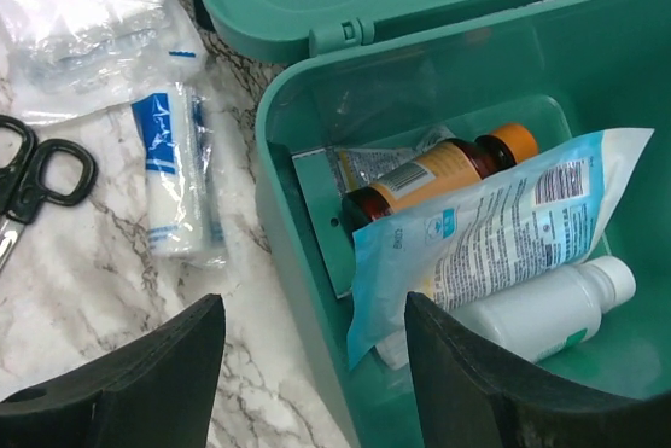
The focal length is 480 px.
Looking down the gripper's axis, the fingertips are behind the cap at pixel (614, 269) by 75 mm.
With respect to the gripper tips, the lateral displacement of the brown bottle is 65 mm to the right.
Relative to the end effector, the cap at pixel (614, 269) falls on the right.
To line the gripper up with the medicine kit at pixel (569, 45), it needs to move 114 mm to the right.
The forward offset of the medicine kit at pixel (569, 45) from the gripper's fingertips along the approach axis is 124 mm.
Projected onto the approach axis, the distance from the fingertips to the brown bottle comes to 91 mm.
